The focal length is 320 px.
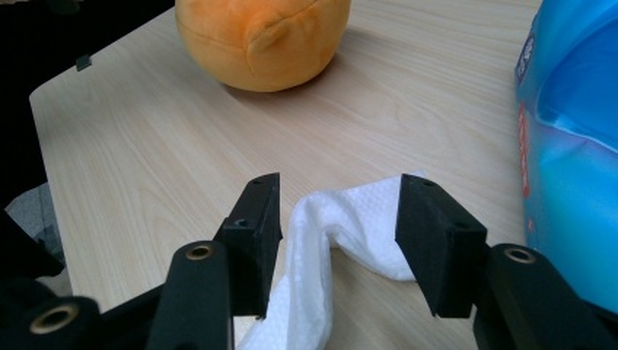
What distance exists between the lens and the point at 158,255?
0.207 m

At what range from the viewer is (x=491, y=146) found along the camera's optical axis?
0.619 ft

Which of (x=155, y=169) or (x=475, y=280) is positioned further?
(x=155, y=169)

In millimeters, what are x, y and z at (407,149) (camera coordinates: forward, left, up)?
(205, -64, 16)

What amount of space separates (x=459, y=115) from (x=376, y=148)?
0.059 m

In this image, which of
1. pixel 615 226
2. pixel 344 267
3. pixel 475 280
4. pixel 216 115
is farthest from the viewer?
pixel 216 115

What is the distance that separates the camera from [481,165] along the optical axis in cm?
18.3

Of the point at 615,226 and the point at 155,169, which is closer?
the point at 615,226

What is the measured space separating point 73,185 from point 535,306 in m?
0.339

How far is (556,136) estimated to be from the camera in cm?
12.0

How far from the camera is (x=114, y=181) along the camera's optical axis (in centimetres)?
27.0

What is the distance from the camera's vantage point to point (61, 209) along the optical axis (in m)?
0.267

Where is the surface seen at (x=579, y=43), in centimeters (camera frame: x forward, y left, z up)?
(13.5, -11.6, 5.7)

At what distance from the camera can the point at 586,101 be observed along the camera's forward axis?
0.119 metres

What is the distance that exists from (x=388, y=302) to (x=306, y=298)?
4.1 cm

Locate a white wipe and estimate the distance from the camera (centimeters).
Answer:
(343, 225), 16.9 centimeters

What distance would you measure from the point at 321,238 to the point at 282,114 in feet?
0.454

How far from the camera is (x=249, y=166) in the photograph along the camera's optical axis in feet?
0.773
